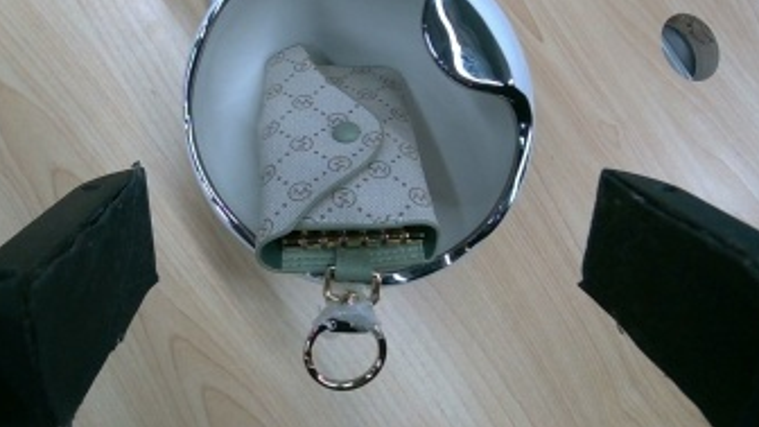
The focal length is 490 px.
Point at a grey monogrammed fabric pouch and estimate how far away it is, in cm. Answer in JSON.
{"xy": [349, 220], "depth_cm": 16.5}
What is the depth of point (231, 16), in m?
0.188
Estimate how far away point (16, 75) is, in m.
0.237
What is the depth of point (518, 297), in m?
0.276
